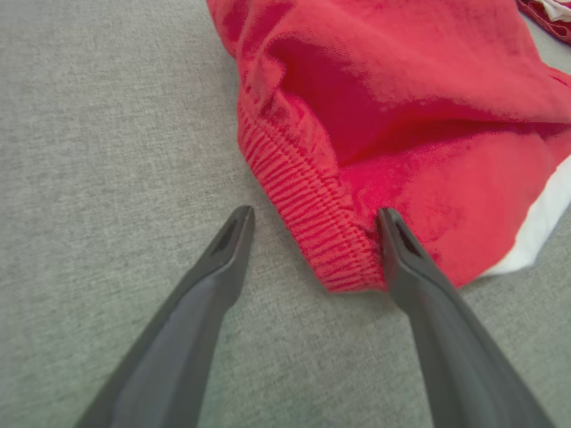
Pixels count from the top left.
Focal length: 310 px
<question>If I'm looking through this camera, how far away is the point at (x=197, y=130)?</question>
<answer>That's 13 centimeters.</answer>
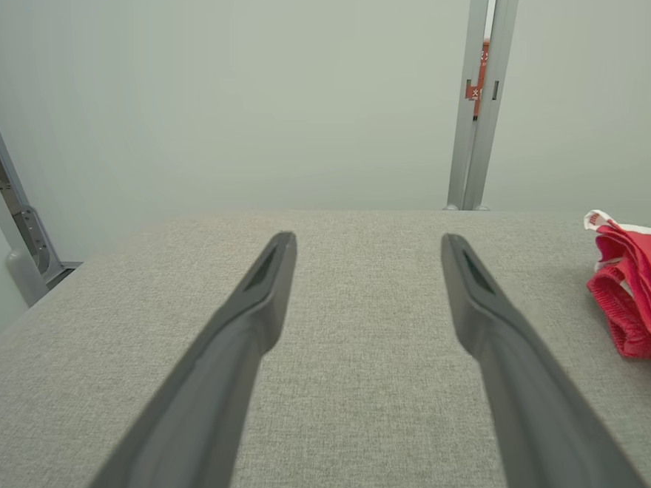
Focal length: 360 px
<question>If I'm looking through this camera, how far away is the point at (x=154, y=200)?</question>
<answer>That's 85 centimeters.</answer>
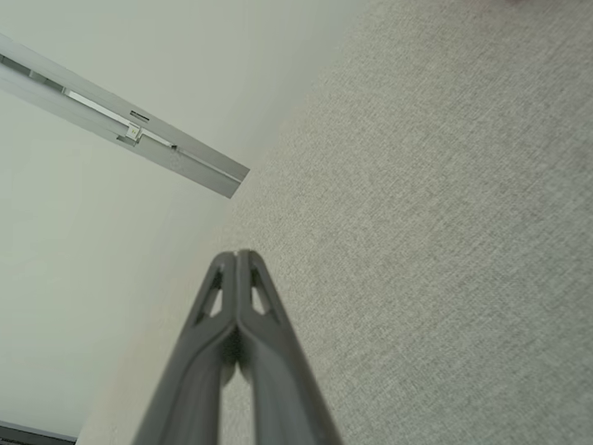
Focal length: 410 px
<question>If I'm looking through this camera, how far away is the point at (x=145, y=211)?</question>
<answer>That's 80 centimeters.</answer>
